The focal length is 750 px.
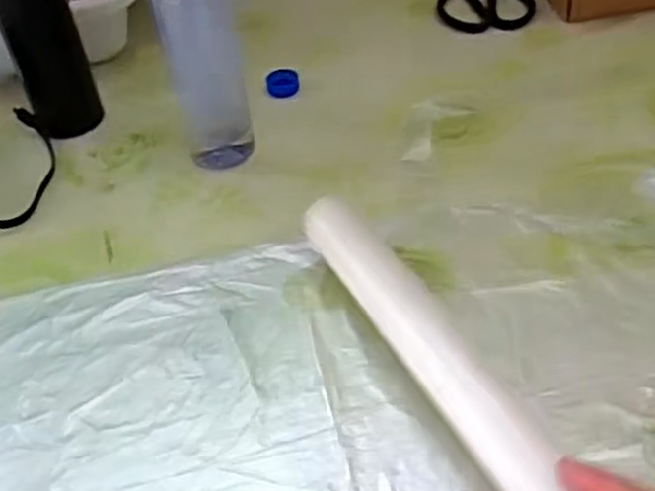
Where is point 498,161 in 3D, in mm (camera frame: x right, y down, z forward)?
(141, -70, 622)

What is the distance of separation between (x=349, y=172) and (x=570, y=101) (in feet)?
0.69

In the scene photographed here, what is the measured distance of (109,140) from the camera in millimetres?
683

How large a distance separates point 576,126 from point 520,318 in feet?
0.71

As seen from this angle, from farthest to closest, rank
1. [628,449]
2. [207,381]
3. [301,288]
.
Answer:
1. [301,288]
2. [207,381]
3. [628,449]

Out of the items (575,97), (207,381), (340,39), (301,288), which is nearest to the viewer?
(207,381)

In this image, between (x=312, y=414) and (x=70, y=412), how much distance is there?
0.523 feet

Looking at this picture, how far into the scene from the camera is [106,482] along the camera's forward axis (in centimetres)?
44.9

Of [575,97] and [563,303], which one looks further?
[575,97]

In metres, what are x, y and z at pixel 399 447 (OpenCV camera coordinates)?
(0.043, 0.122, 0.453)

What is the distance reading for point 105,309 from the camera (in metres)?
0.55

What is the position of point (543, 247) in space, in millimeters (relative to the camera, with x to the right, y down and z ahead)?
(156, 2, 548)

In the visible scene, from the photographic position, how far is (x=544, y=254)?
544mm

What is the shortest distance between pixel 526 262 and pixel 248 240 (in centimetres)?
21.0

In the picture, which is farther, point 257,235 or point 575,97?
point 575,97

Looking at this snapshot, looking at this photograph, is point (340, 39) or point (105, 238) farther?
point (340, 39)

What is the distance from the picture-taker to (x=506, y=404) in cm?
41.0

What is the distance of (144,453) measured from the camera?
46.2cm

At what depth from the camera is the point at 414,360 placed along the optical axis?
0.44 m

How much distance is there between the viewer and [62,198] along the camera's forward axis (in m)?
0.63

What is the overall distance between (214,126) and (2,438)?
296 mm

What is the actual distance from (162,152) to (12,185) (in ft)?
0.43

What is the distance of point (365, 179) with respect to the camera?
0.62 m
